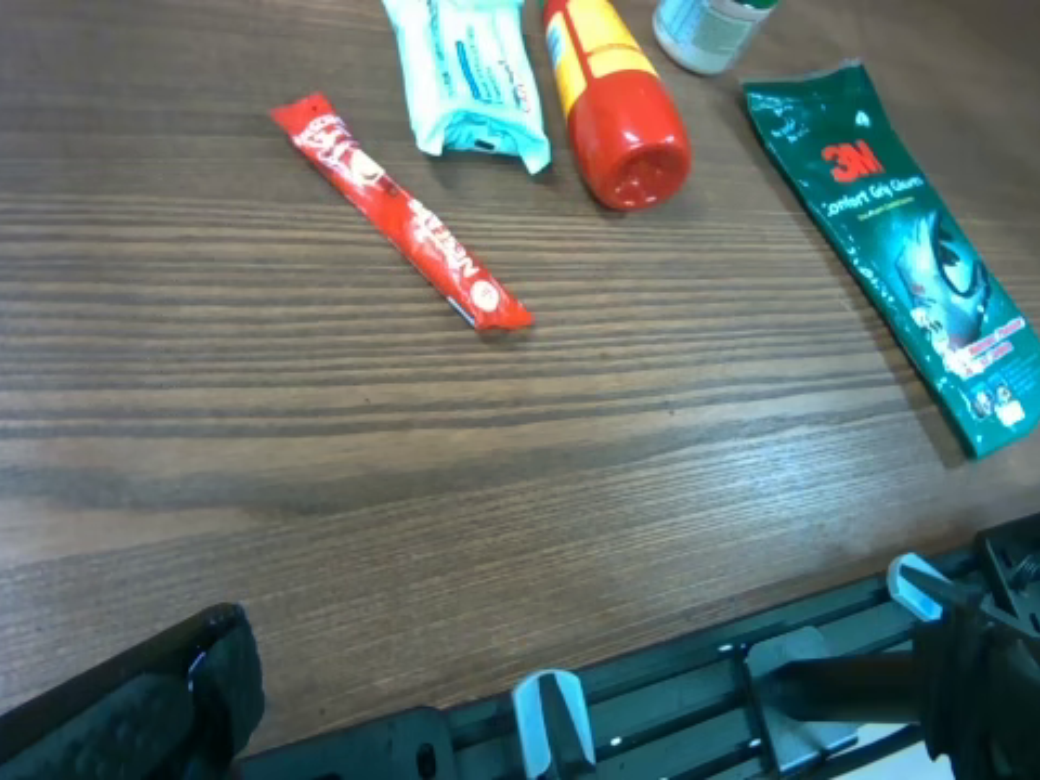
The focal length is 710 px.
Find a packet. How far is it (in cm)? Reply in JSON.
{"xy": [969, 339], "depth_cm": 45.8}
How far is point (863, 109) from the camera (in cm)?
51.1
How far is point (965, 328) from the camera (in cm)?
46.1
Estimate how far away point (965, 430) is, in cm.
42.9
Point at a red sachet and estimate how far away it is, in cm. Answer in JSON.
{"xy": [410, 226], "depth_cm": 33.0}
